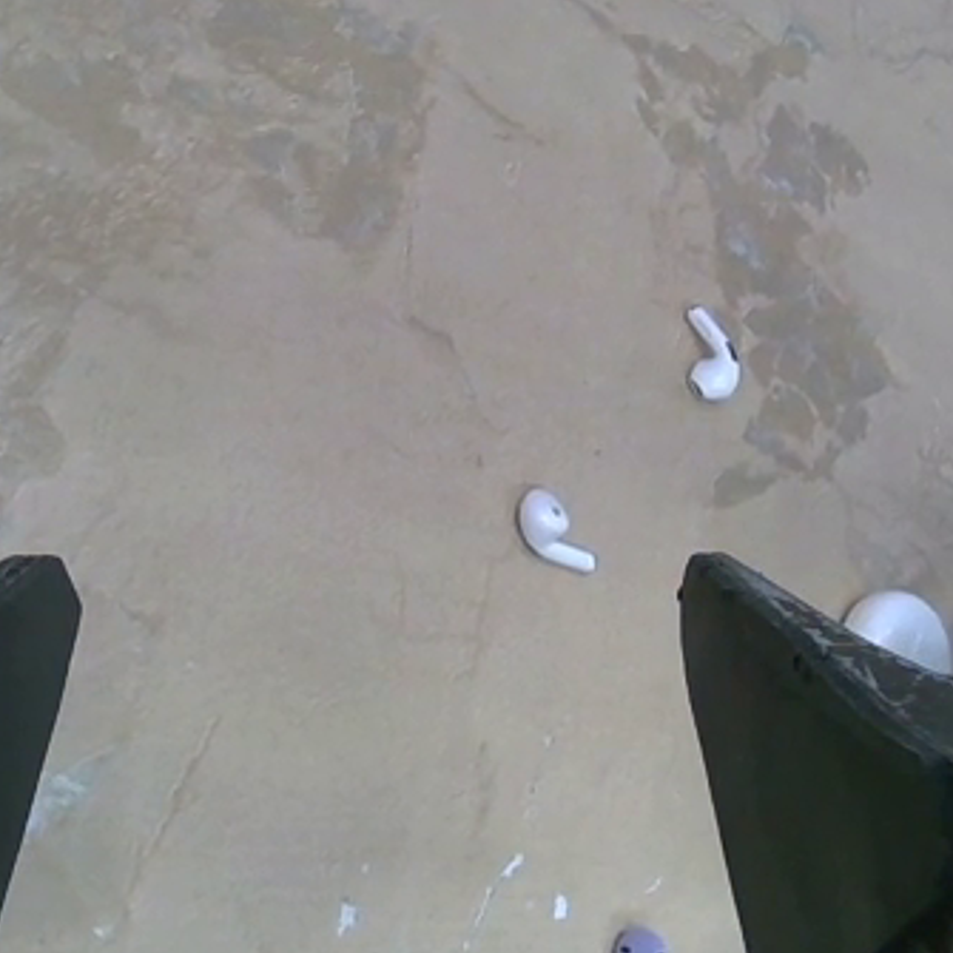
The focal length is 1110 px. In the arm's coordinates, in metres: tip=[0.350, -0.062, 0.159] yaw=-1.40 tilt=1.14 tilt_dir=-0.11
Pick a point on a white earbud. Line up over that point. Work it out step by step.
White earbud: pixel (541, 513)
Going straight down, the gripper lands at: (84, 612)
Offset right in the image ≈ 0.131 m
Offset up in the image ≈ 0.031 m
Image right, in the arm's axes = (cos(yaw), sin(yaw)) = (cos(-1.40), sin(-1.40)) = (0.170, -0.985)
Image up, in the arm's axes = (-sin(yaw), cos(yaw)) = (0.985, 0.170)
Move = offset right * image right + offset up * image up = 0.131 * (0.170, -0.985) + 0.031 * (0.985, 0.170) = (0.053, -0.124) m
New position = tip + move = (0.350, -0.062) + (0.053, -0.124) = (0.403, -0.186) m
Length of the move = sqrt(0.053^2 + (-0.124)^2) = 0.135 m
Lined up to begin with (within 0.02 m)? 0.135 >= 0.02, so no
